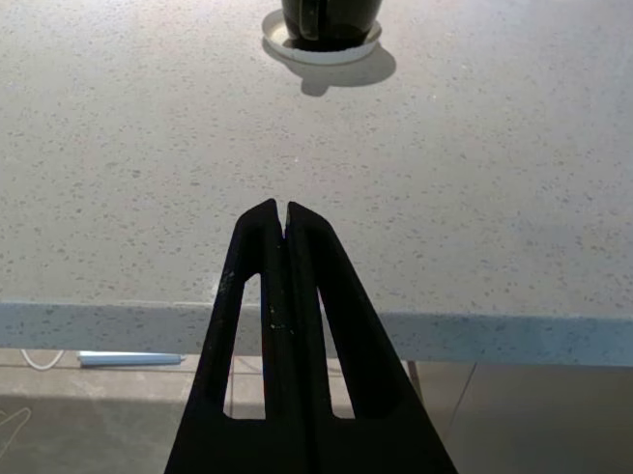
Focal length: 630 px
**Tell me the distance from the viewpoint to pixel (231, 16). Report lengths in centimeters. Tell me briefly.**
Relative to the camera, pixel (231, 16) sits at a depth of 60.2 cm.

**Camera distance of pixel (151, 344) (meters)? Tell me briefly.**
From the lens, pixel (151, 344) is about 0.325 m away.

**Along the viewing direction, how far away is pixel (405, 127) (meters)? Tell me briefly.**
Along the camera's viewing axis, pixel (405, 127) is 0.470 m out.

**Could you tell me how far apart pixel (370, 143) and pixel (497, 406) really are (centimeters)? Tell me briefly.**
The straight-line distance between pixel (370, 143) and pixel (497, 406) is 58.4 cm.

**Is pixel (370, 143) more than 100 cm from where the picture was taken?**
nope

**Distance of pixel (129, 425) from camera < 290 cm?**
yep

